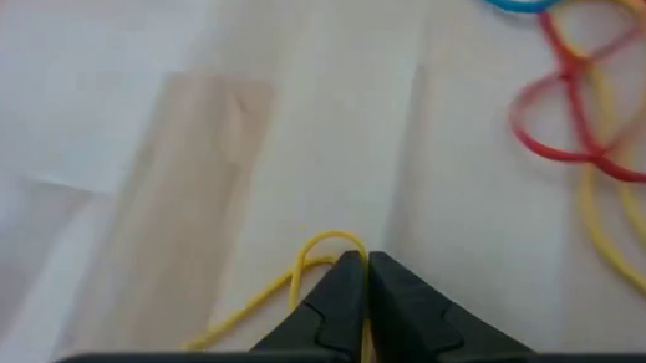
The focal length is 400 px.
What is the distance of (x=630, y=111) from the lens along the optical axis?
93mm

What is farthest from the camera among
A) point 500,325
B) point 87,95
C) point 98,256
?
point 87,95

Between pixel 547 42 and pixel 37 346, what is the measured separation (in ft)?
0.502

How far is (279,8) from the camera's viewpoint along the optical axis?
124 mm

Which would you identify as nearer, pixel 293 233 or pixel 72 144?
pixel 293 233

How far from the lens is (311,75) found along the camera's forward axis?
0.373 ft

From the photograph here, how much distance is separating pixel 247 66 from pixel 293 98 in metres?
0.019

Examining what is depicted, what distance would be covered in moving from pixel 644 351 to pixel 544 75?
6.6cm

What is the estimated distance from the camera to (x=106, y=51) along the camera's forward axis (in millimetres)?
132

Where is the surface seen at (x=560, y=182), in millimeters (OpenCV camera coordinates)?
(56, 0, 93)

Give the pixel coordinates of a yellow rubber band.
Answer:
(324, 248)

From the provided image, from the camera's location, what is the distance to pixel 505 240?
91mm

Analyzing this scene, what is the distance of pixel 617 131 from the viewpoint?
0.302 feet

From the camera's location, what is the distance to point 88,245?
11.0 cm

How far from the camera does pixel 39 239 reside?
0.373 feet

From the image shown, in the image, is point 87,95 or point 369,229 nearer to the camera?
point 369,229

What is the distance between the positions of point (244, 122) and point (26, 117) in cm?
7.5

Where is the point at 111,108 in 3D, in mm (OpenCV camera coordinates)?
(-64, -22, 124)
